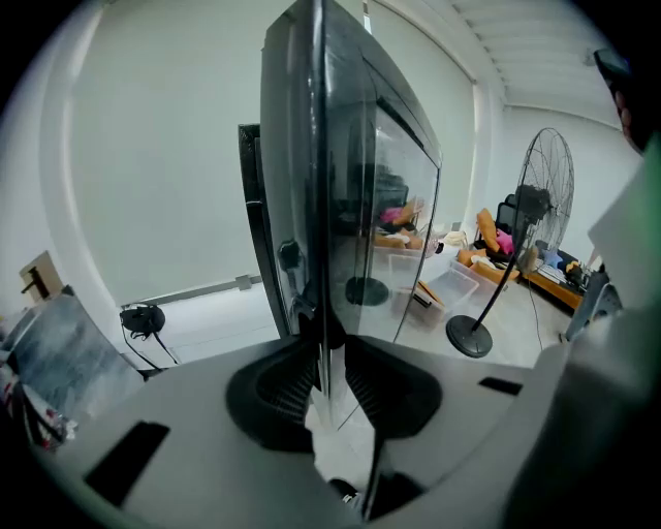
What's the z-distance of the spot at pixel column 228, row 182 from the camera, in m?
0.579 metres

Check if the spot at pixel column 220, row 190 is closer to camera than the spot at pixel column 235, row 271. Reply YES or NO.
YES

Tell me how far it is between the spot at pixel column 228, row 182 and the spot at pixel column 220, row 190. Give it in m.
0.053 metres

